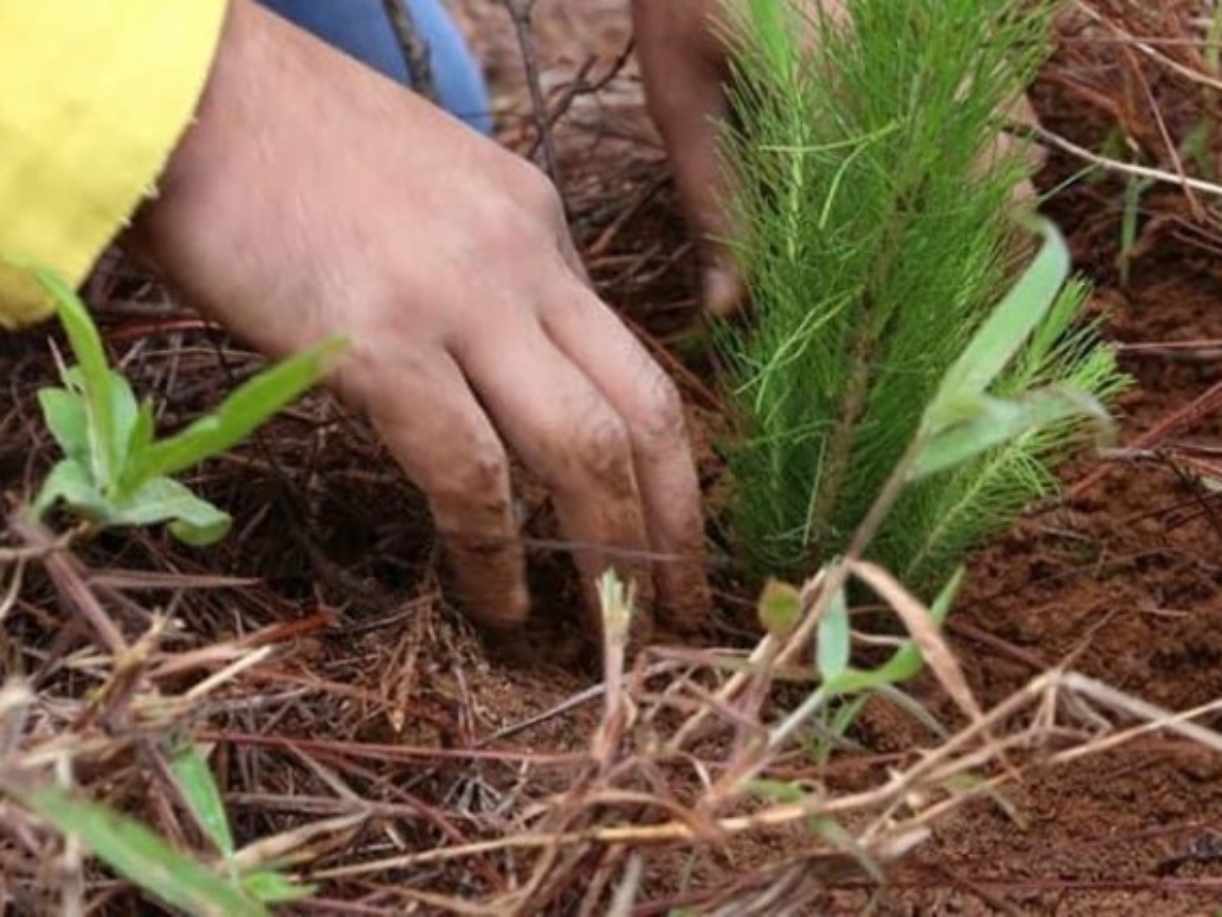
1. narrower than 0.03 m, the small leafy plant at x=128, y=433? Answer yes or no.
No.
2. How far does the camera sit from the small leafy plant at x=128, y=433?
0.686 m.
